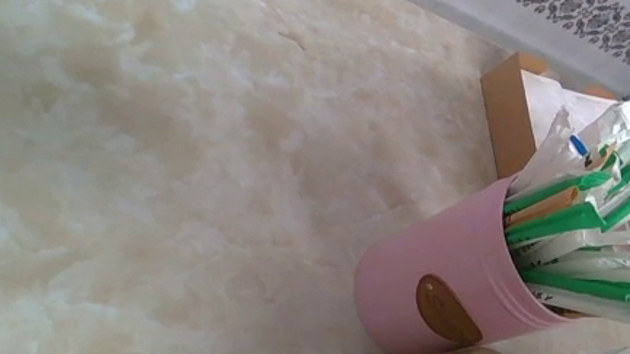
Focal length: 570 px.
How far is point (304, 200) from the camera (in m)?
0.455
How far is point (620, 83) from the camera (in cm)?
91.6
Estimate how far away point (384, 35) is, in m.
0.593
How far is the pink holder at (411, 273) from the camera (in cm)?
39.6
